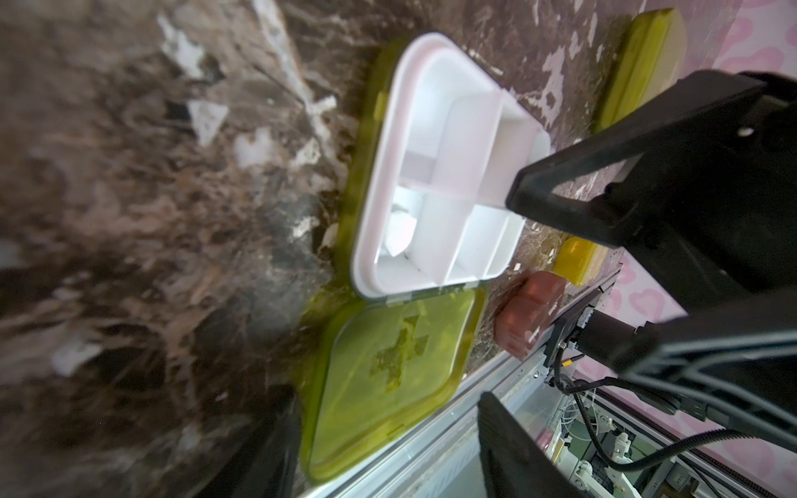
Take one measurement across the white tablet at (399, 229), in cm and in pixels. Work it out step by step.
Physical size ~ 1.4 cm
Edges: (392, 256), (405, 211)
Size in pixels = sqrt((405 - 392)**2 + (256 - 211)**2) = 47 px
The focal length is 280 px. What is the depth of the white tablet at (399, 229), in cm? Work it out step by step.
Depth = focal length * physical size / size in pixels = 280 * 1.4 / 47 = 8.3 cm
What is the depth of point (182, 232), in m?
0.06
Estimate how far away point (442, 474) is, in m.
0.23
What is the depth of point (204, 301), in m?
0.07
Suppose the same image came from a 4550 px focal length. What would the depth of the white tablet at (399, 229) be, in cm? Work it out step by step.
Depth = focal length * physical size / size in pixels = 4550 * 1.4 / 47 = 135.5 cm
